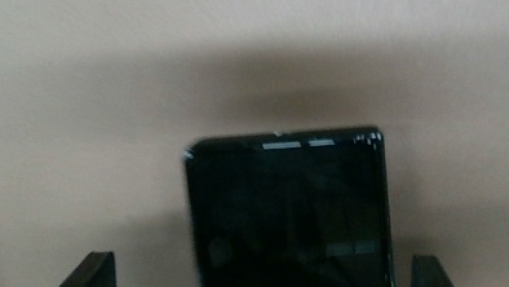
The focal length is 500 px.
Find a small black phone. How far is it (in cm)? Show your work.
Position in the image: (290, 212)
Opposite edges: (197, 267), (392, 253)
Size in the image = sqrt((392 - 197)^2 + (267 - 253)^2) = 196 px
True size: about 6.9 cm
Distance = focal length * true size / size in the image = 500 * 6.9 / 196 = 17.6 cm
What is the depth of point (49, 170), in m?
0.194
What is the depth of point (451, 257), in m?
0.187
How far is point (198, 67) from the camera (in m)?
0.184
